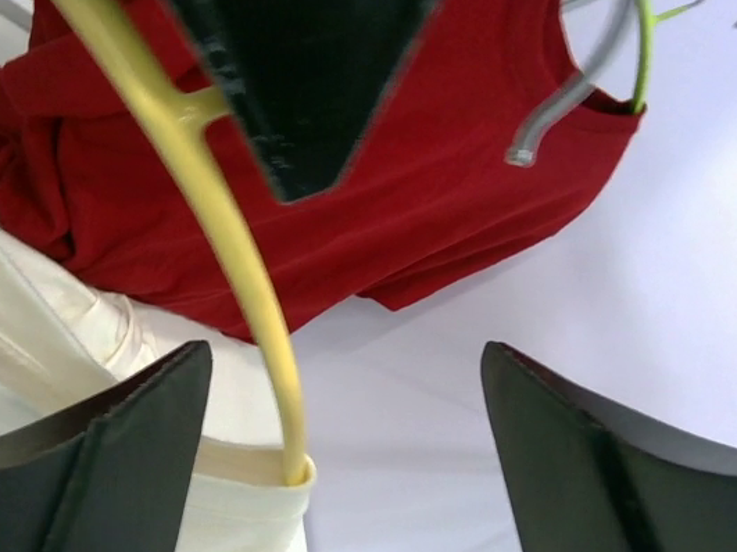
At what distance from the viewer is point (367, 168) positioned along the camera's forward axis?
1.379 ft

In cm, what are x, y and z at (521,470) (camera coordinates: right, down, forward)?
(3.3, 4.2, 11.8)

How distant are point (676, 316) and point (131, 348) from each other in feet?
1.680

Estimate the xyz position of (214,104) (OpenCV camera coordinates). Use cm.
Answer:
(-2.6, -2.9, 9.1)

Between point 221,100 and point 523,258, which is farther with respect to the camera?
point 523,258

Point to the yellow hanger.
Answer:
[235, 242]

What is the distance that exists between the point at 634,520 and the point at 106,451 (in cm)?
7.8

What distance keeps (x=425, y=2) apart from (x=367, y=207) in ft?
1.232

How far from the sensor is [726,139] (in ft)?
1.851

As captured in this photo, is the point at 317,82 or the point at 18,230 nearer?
the point at 317,82

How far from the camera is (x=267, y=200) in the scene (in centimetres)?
41.4

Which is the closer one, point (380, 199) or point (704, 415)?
point (380, 199)

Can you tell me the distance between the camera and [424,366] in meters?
0.640

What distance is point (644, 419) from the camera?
3.61 inches

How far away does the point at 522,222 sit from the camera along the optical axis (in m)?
0.528

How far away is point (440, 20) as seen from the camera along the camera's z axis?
1.123 ft

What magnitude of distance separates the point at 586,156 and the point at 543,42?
121 millimetres

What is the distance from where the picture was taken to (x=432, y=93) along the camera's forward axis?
385 mm
